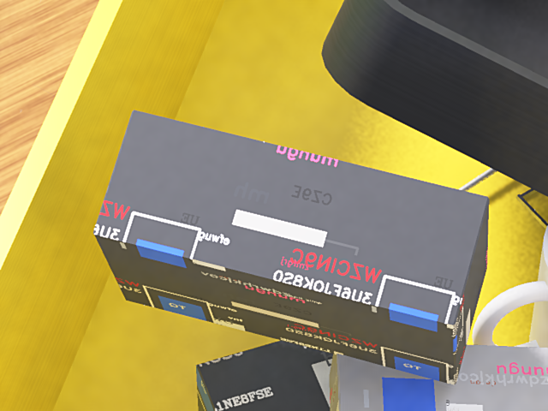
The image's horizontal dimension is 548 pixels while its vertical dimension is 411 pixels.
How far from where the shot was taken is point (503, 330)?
1.27m

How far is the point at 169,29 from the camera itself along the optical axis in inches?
51.22

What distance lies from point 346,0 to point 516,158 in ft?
0.37

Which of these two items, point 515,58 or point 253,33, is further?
point 253,33

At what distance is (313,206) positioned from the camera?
1.07 meters

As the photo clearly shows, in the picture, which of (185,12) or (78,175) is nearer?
(78,175)

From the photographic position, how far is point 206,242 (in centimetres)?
106.6

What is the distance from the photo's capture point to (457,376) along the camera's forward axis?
3.753ft

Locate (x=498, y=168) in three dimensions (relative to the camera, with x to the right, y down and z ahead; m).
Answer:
(0.109, -0.018, 1.170)

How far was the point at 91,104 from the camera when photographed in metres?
1.18

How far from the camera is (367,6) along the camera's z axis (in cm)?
115.2

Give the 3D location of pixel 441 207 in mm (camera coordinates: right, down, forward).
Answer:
(74, 1, 1063)

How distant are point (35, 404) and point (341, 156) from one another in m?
0.24

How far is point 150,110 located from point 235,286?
0.768ft

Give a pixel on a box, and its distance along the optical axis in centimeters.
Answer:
[295,246], 106.3 centimeters

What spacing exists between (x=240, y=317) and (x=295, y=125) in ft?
0.79

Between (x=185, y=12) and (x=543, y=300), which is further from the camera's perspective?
(x=185, y=12)

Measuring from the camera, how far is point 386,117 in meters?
1.36
